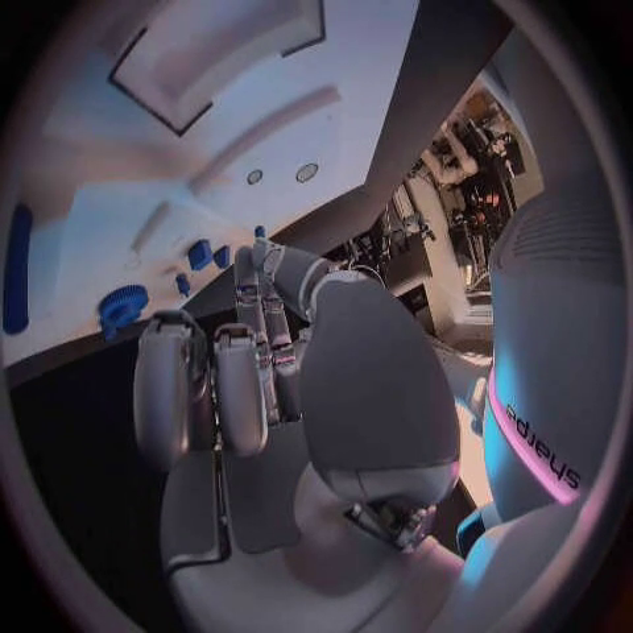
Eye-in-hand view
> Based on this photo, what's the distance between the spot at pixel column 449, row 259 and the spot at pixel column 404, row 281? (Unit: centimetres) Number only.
212
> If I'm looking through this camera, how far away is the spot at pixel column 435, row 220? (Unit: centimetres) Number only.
242
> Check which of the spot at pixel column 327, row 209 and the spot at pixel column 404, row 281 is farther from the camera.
spot at pixel column 404, row 281
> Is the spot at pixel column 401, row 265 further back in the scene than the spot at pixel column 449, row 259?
No
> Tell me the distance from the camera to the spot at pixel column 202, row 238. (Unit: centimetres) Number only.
15
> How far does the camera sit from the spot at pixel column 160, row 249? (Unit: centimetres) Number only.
12
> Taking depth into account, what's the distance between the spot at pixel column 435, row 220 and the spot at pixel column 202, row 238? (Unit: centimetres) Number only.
341
